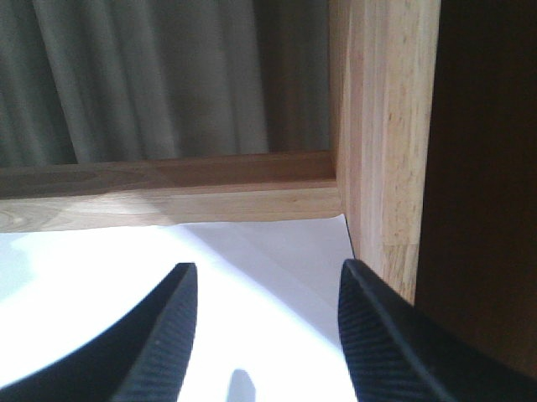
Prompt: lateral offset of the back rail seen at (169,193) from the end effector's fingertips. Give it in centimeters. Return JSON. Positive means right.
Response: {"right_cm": -9}

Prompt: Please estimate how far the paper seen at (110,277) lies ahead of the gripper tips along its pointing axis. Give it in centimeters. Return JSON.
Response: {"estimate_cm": 14}

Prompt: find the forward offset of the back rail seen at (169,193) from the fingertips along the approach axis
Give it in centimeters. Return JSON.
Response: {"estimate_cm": 26}

